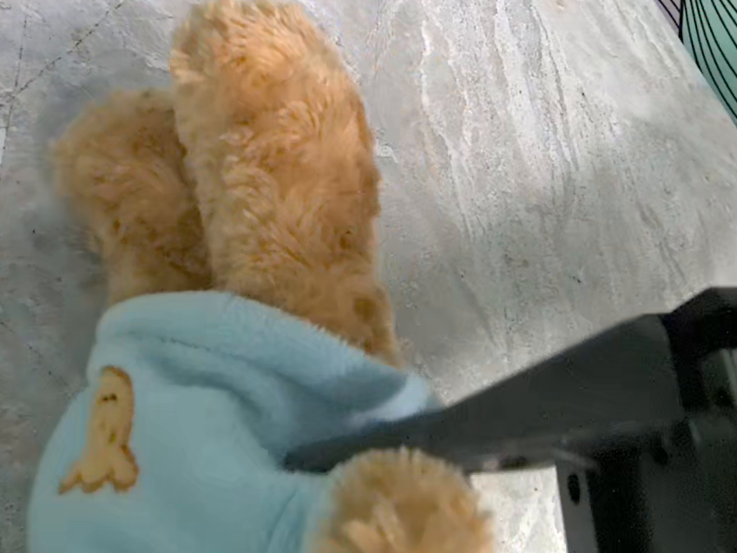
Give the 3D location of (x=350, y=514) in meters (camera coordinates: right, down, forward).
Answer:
(-0.003, 0.031, 0.084)

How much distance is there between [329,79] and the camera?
173 millimetres

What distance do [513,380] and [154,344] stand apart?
0.09m

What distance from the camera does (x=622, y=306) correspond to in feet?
1.23

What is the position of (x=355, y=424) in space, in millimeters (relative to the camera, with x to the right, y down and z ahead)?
(-3, 30, 130)

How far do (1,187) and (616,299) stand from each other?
0.34 m

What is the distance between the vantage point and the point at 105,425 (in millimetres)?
143

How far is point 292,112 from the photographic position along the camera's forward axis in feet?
0.53

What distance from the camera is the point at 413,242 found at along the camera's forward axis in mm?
312

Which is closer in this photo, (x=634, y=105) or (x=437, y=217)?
(x=437, y=217)

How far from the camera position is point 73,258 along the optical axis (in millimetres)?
233

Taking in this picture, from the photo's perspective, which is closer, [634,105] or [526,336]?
[526,336]

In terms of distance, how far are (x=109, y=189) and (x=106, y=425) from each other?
0.07m

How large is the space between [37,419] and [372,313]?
5.20 inches

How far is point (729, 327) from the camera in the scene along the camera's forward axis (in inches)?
4.66

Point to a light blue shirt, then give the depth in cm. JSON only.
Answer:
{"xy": [179, 491], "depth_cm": 12.4}

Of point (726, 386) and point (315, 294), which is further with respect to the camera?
point (315, 294)

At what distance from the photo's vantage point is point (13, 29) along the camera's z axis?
252mm
